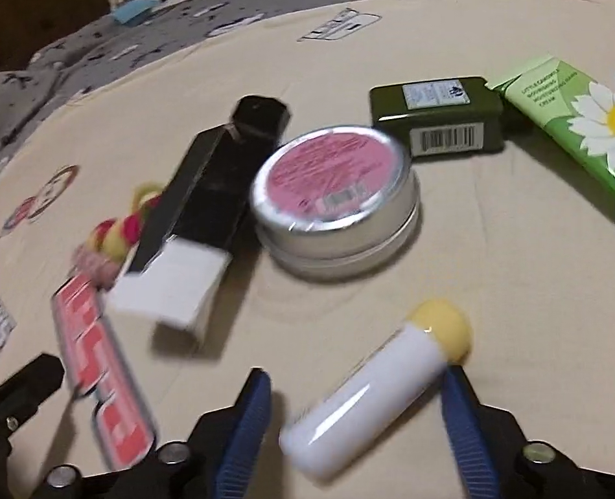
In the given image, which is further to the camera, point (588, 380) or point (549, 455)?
point (588, 380)

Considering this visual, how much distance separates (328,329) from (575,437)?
0.09m

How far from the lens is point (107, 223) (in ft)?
0.66

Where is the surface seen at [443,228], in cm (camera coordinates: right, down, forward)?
(5.4, -0.9, 15.3)

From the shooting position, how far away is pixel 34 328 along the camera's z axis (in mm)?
200

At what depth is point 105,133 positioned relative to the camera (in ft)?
1.30

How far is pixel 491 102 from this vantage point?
6.42 inches

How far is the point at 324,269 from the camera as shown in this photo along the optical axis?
14.9 cm

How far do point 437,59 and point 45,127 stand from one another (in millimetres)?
638

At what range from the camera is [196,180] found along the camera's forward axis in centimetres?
16.4

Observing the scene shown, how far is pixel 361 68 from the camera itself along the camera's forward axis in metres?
0.28

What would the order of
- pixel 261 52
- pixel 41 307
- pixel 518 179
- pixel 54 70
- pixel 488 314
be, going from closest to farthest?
pixel 488 314
pixel 518 179
pixel 41 307
pixel 261 52
pixel 54 70

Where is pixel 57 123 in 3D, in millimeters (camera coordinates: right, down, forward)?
(-418, -213, 546)

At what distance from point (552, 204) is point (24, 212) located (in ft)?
1.52

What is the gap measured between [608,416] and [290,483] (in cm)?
9.9

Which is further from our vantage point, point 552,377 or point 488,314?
point 488,314

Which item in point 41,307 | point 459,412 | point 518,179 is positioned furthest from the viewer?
point 41,307

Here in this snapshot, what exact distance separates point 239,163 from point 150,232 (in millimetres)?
50

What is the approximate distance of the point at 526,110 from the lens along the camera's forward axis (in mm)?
153

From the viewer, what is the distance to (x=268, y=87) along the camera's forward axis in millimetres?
301

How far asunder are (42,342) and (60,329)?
0.66 inches

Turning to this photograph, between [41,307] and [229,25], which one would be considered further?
[229,25]

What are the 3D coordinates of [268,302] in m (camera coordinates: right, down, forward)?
(-0.015, 0.021, 0.156)
